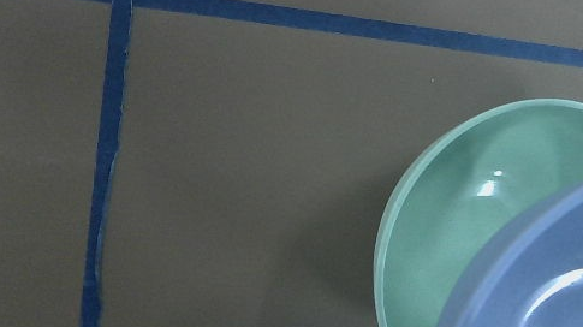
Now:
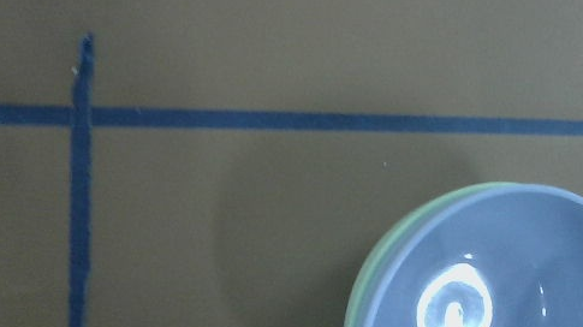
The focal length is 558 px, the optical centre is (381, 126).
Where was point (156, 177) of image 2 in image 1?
[196, 66]
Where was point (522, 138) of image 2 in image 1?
[581, 72]
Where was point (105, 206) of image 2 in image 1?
[141, 90]
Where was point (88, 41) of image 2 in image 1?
out of view
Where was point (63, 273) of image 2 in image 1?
[93, 154]
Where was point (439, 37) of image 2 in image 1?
out of view
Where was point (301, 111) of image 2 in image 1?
[350, 15]
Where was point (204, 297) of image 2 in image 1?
[235, 196]
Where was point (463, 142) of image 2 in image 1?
[518, 68]
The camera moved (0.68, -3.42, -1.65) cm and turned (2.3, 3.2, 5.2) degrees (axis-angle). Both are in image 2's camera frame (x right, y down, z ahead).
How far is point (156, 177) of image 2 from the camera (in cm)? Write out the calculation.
Match in image 1: (196, 66)
Lens distortion: small
Without the rotation = (196, 66) rotated by (-2.3, -3.2, -5.2) degrees = (158, 106)
Parallax in y = 106 - 177 = -71 px
Pixels from centre = 106 - 126 = -20 px
Depth = (focal length · move down - pixels from centre · move ahead) / parallax = (558 · (-3.42) - (-20) · (-1.65)) / (-71) = (-1908.36 - 33) / (-71) = -1941.36 / (-71) = 27.3 cm
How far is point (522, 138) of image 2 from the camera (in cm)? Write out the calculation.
Match in image 1: (581, 72)
Lens distortion: small
Without the rotation = (581, 72) rotated by (-2.3, -3.2, -5.2) degrees = (541, 79)
Parallax in y = 79 - 138 = -59 px
Pixels from centre = 79 - 126 = -47 px
Depth = (focal length · move down - pixels from centre · move ahead) / parallax = (558 · (-3.42) - (-47) · (-1.65)) / (-59) = (-1908.36 - 77.55) / (-59) = -1985.91 / (-59) = 33.7 cm
